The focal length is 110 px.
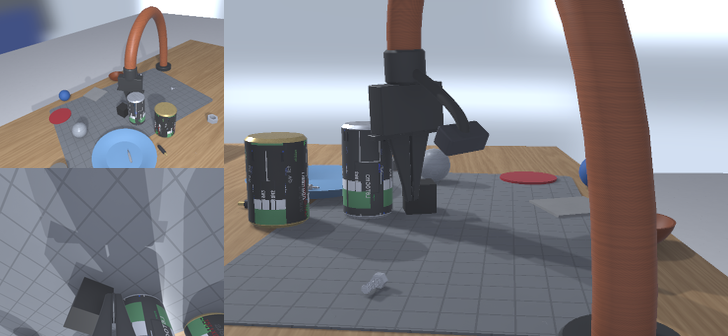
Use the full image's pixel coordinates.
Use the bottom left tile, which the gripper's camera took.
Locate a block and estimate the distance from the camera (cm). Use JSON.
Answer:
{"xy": [87, 306], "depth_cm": 11.2}

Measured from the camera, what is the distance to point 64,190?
95mm

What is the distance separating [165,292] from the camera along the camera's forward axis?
14.6cm

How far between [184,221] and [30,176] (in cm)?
13.5

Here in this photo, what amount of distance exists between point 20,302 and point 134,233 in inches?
7.82

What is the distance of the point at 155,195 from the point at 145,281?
0.094 meters

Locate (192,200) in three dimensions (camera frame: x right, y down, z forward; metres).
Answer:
(0.065, -0.042, 0.093)

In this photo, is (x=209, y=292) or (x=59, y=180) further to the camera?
(x=209, y=292)

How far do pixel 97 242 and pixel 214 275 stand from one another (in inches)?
5.40

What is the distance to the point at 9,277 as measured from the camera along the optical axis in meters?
0.150

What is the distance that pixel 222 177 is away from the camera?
3.32 inches

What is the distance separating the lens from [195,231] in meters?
0.105

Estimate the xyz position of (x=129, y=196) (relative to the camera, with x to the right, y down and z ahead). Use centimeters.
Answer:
(1.4, -4.6, 9.4)

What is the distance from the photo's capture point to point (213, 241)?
0.109m

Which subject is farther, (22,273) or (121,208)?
(22,273)

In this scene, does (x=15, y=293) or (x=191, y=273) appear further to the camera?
(x=15, y=293)

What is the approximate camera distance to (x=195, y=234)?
0.107 meters

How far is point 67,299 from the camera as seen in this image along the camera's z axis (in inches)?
6.46
